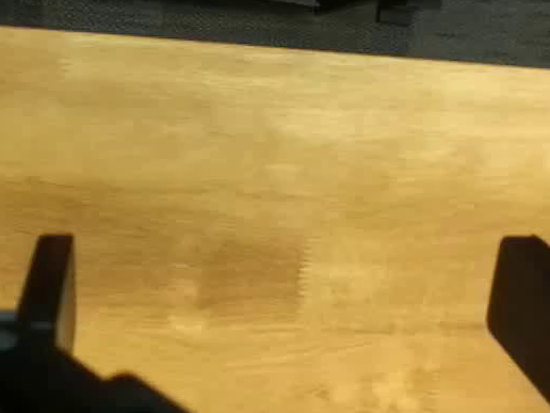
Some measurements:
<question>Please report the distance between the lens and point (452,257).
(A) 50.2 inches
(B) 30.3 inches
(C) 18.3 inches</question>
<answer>(C) 18.3 inches</answer>
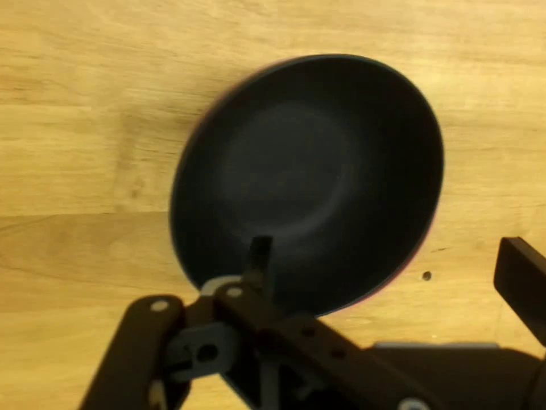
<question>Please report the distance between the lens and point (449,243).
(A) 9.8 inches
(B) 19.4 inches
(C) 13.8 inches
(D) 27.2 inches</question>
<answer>(C) 13.8 inches</answer>
